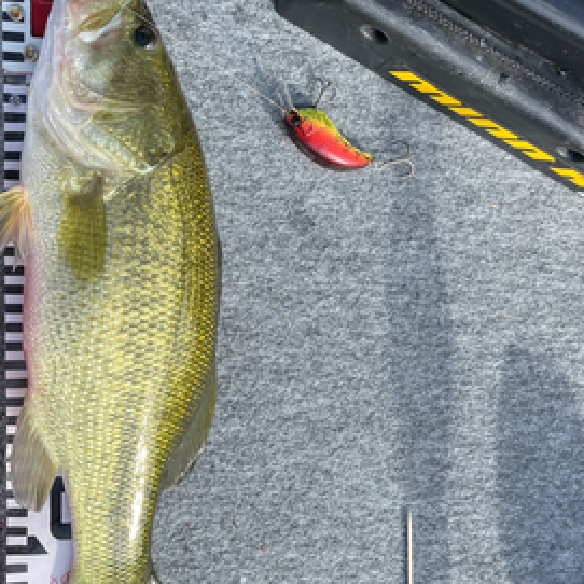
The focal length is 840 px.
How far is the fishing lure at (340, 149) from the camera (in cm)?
48.5
